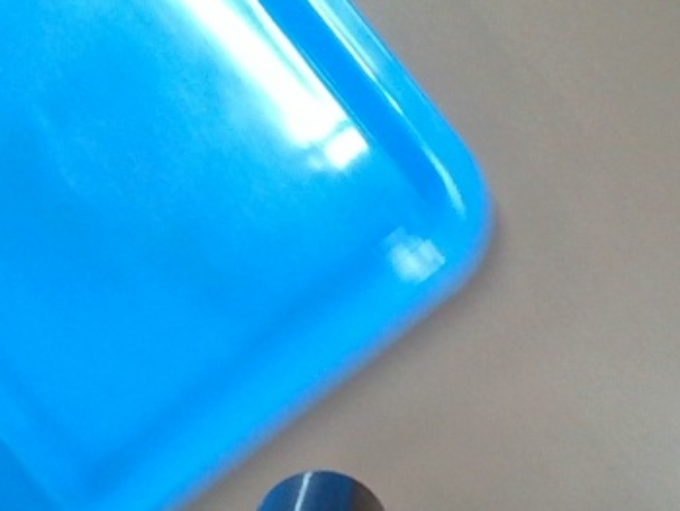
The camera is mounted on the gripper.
By my estimate, the spot at pixel (642, 488) is thirty-one centimetres from the camera.
The camera is separated from the spot at pixel (616, 193) by thirty-two centimetres.
Along the camera's viewing axis, the spot at pixel (440, 76) is thirty-two centimetres out.
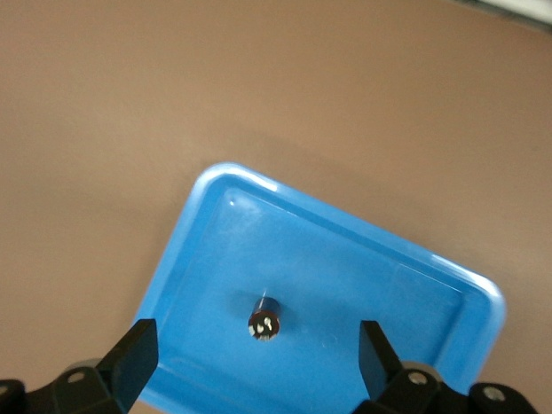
By my estimate, the spot at pixel (520, 369) is thirty-six centimetres from the camera.
The camera is separated from the spot at pixel (376, 206) by thirty-six centimetres.
Along the camera's viewing axis, the spot at pixel (266, 11) is thirty-seven centimetres out.
